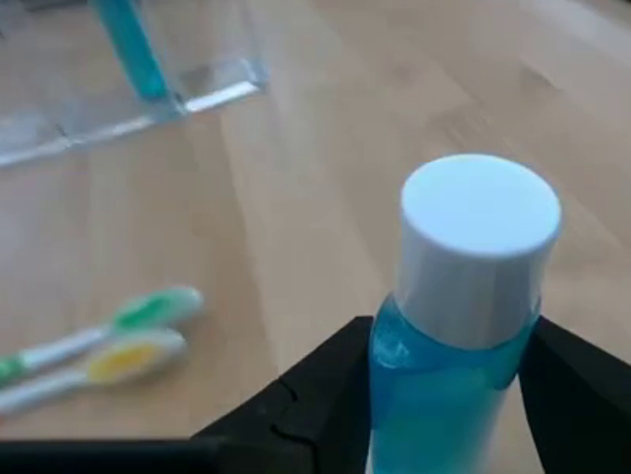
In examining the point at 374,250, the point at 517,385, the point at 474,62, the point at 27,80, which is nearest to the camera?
the point at 517,385

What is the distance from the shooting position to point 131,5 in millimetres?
309

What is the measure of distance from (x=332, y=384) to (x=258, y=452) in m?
0.03

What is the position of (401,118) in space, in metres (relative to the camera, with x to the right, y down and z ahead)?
(0.051, -0.069, 0.300)

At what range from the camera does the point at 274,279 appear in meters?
0.22

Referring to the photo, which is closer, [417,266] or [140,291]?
[417,266]

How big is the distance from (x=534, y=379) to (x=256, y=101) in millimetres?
297

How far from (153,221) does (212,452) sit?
0.25m

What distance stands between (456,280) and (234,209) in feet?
0.68

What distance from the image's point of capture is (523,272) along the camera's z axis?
66 millimetres

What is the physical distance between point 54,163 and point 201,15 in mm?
232

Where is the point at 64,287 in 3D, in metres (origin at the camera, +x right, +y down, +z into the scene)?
(-0.110, 0.022, 0.248)

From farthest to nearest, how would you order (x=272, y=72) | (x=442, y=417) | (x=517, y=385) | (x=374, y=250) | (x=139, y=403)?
(x=272, y=72), (x=374, y=250), (x=139, y=403), (x=517, y=385), (x=442, y=417)

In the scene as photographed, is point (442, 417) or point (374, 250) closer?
point (442, 417)

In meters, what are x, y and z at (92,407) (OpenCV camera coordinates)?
(-0.077, 0.060, 0.193)

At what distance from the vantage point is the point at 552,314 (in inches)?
7.04

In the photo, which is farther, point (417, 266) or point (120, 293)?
point (120, 293)

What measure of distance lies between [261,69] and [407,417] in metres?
0.34

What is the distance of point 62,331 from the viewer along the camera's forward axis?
0.23 m

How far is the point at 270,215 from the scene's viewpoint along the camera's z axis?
10.08 inches

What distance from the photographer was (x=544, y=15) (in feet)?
1.22

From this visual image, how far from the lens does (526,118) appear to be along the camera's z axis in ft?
0.90

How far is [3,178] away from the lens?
1.097 ft
